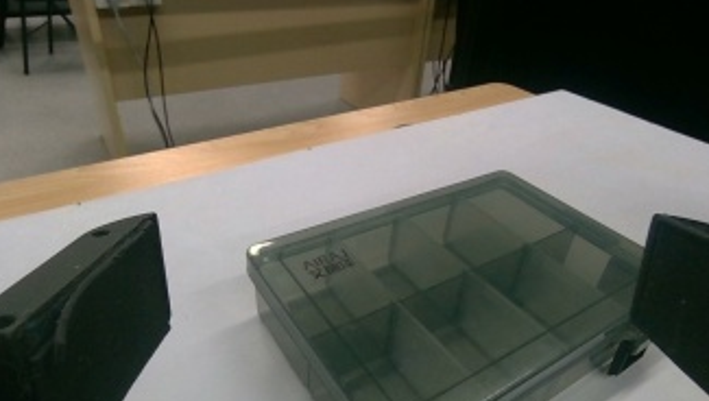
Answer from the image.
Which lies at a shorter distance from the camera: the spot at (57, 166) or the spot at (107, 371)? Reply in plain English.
The spot at (107, 371) is closest.
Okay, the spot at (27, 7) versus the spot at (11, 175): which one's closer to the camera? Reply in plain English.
the spot at (11, 175)
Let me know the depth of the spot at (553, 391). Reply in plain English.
Depth: 0.2 m.
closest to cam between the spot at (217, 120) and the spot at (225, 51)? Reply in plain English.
The nearer one is the spot at (225, 51).
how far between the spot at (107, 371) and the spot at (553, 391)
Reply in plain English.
Close to 0.2 m.
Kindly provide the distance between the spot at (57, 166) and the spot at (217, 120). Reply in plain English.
0.7 m
